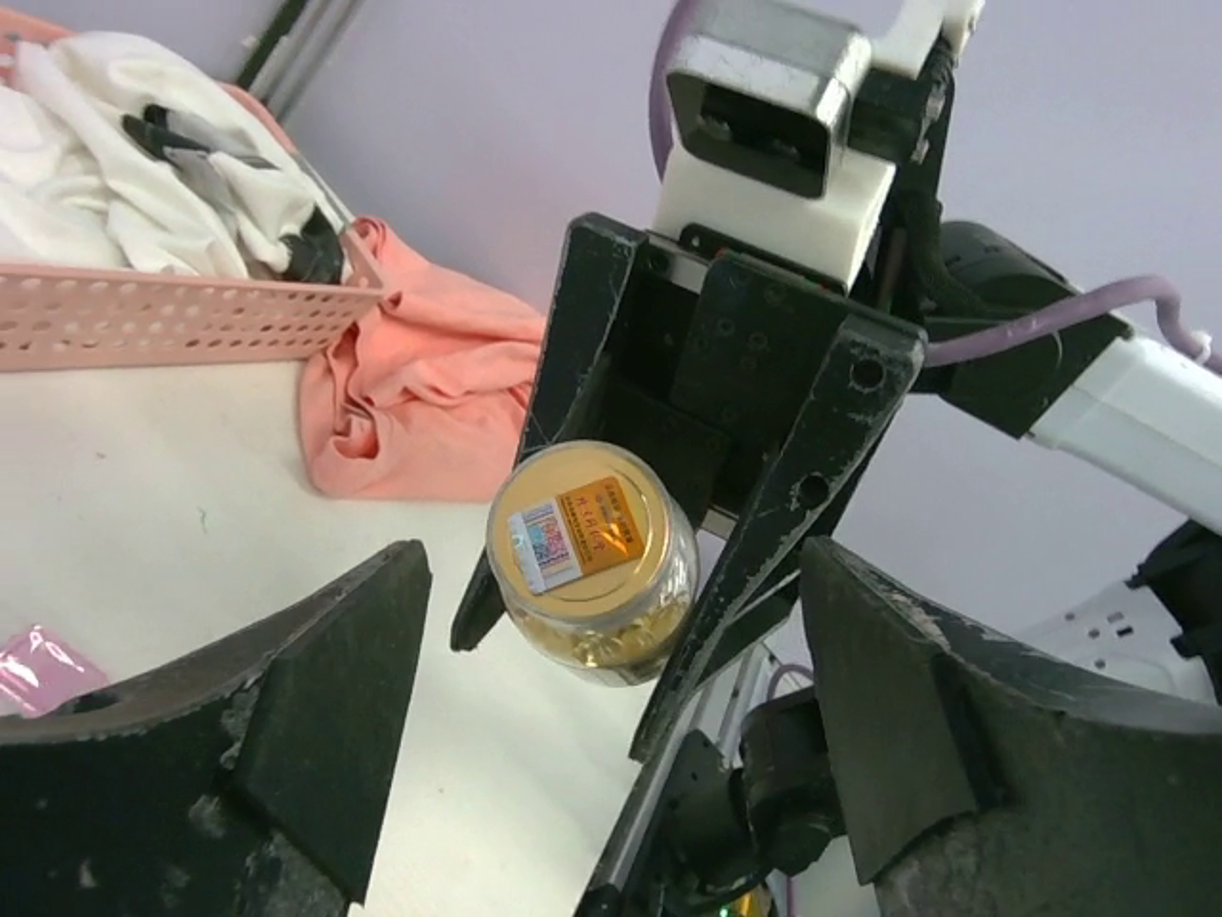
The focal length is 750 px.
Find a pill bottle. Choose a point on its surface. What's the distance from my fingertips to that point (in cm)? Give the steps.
Where the fingertips would meet: at (610, 553), depth ~ 14.9 cm
Pill bottle: at (592, 545), depth ~ 15.2 cm
Forward = object depth - fingertip depth = 15.2 - 14.9 = 0.3 cm
Right of the fingertips ~ -0.4 cm
Down from the fingertips ~ -0.1 cm
Straight-line distance = sqrt(forward**2 + right**2 + down**2) = sqrt(0.3**2 + (-0.4)**2 + (-0.1)**2) = 0.5 cm
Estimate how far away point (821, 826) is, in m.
0.426
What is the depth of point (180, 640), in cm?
36.1
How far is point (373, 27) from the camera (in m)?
0.749
